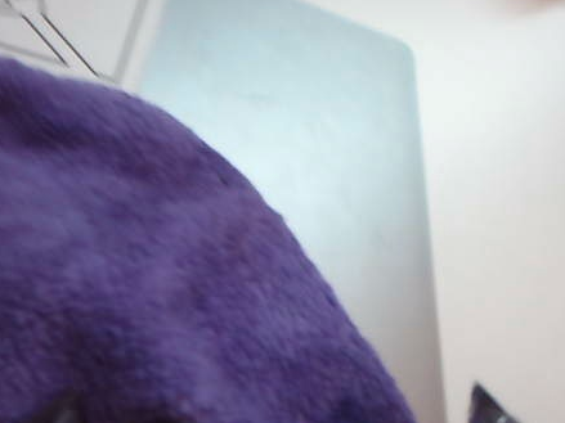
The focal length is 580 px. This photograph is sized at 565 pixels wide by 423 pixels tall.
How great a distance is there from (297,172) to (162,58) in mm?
71

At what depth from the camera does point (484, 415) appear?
9.2 centimetres

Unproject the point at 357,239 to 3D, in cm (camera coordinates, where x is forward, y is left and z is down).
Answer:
(23.1, -3.0, 1.1)

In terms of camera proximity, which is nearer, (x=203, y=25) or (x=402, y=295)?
(x=402, y=295)

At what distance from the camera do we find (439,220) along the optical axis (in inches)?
11.15

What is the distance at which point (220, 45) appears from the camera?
253 millimetres

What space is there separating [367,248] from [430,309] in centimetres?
3.4

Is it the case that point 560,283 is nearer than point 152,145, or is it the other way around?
point 152,145

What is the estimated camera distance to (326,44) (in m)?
0.28

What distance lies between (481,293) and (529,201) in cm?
7.9

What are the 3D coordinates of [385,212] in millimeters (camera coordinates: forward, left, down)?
(243, -43, 1)

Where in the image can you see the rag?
(103, 289)

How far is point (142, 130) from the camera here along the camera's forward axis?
6.57 inches

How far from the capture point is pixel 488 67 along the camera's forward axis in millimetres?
368

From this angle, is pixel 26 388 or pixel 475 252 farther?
pixel 475 252

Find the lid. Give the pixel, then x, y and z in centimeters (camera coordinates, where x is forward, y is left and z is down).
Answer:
(306, 149), at (24.3, -1.0, -2.6)

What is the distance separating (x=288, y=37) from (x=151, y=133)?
12.8 centimetres

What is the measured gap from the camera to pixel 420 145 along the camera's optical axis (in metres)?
0.27

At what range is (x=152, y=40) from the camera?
0.787 feet
